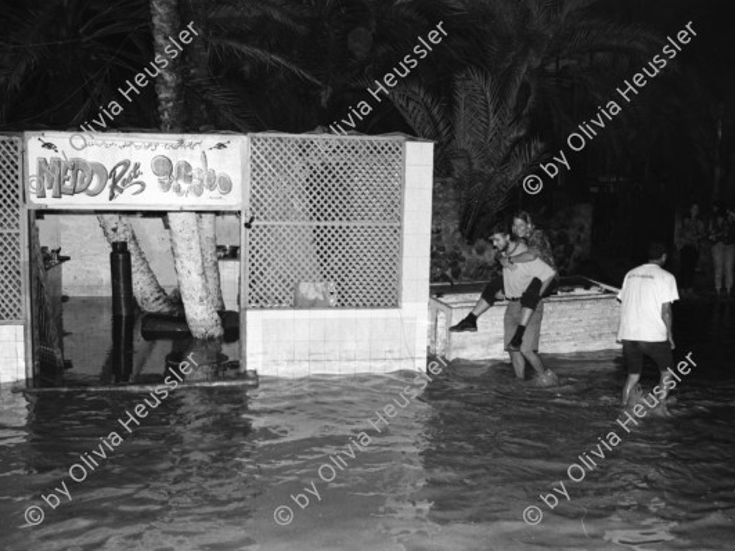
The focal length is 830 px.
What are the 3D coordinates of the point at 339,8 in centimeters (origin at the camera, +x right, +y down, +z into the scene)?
(-47, -448, 1401)

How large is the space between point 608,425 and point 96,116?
950 cm

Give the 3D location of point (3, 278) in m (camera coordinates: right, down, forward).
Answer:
(-3.96, 0.04, 9.03)

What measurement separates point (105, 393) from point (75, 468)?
215 centimetres

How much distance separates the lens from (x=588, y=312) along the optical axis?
11.0m

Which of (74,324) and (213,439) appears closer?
(213,439)

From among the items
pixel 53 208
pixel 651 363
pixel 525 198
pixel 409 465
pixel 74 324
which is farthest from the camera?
pixel 525 198

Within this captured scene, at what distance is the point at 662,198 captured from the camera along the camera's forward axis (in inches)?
779

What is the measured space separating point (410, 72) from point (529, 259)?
685 cm

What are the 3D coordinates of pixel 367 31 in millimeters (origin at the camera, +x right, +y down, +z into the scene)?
(0, -4243, 14453)

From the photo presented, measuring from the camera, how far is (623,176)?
66.4 feet

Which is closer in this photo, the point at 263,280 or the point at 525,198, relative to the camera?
the point at 263,280

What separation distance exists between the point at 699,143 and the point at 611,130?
20.0 ft

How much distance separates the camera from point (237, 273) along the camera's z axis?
47.9ft

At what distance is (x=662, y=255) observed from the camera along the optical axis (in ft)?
26.0

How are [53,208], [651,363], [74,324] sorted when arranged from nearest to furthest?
[53,208]
[651,363]
[74,324]

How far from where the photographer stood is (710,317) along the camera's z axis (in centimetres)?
1345

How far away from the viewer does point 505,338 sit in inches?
364

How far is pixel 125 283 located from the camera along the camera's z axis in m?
12.9

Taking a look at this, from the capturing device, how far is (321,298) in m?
9.58

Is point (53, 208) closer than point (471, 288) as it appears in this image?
Yes

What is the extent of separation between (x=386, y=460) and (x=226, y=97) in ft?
22.0

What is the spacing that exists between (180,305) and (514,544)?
29.5ft
